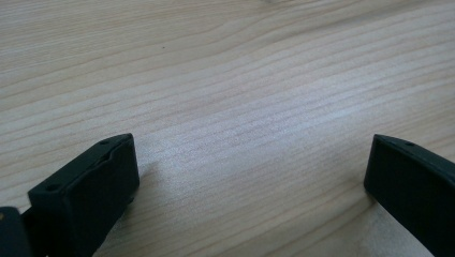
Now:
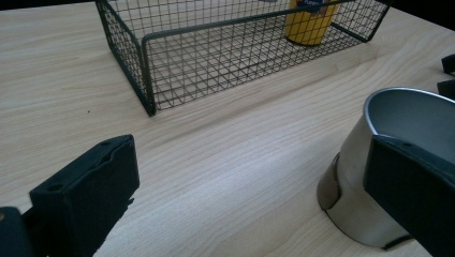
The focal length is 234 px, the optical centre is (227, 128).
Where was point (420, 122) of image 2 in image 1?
out of view
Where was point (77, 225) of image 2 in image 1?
on the gripper
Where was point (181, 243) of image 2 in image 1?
[327, 188]
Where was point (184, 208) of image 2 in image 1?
[326, 135]
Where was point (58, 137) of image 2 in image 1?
[141, 13]
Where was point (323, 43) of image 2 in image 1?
out of view
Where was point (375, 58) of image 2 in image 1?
out of view
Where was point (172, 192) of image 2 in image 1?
[306, 109]
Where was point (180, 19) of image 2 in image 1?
out of view
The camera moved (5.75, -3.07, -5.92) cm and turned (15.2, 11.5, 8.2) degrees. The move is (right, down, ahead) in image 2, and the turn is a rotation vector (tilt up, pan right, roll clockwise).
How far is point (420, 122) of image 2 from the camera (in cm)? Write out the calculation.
In image 1: out of view, so can't triangulate
Depth ≈ 15.6 cm
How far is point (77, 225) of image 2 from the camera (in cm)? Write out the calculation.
In image 1: it moves with the camera, so can't triangulate
Depth ≈ 5.7 cm
